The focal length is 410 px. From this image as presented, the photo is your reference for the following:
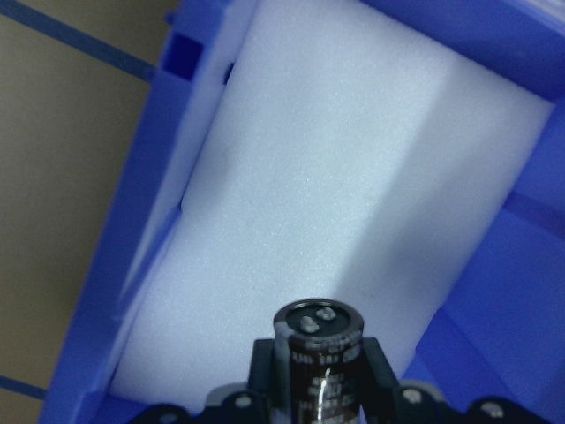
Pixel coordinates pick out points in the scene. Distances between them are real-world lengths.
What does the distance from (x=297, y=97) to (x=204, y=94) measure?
8.8 centimetres

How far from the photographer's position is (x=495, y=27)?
201mm

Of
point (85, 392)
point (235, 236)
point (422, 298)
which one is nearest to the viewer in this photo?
point (85, 392)

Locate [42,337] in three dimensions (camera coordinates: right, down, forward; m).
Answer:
(-0.165, 0.086, 0.273)

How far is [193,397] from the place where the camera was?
0.963 ft

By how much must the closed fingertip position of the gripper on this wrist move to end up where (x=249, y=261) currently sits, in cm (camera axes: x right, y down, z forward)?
(-3.6, -2.6, 10.5)

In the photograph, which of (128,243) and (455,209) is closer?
(128,243)

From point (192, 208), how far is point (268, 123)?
7.0 centimetres

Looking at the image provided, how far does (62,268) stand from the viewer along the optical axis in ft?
0.850

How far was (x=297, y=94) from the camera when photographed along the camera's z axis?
23.6 cm

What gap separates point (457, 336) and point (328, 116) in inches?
6.54

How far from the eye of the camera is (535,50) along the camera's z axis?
0.676ft

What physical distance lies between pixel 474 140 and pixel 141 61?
0.202 meters

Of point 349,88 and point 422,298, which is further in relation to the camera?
point 422,298

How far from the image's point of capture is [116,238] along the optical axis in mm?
149

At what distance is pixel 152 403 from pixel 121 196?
0.693ft

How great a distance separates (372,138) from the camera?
0.247 meters

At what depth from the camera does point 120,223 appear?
147 mm

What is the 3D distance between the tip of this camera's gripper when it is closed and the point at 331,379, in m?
0.037

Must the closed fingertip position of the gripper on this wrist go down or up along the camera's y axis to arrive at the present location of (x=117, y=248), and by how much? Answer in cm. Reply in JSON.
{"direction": "up", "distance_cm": 4.6}

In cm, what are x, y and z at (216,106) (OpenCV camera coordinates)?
(-4.0, -5.7, 22.8)

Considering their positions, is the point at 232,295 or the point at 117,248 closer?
the point at 117,248

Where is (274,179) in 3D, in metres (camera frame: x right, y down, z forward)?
(-0.008, -0.018, 0.250)

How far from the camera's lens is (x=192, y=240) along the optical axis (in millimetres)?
258

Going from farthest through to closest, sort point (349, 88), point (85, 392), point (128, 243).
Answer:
point (349, 88) > point (85, 392) > point (128, 243)

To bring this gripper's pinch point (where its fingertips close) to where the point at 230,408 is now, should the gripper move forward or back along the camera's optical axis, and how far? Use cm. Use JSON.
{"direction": "back", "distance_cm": 5.0}

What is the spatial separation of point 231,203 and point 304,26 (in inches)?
4.34
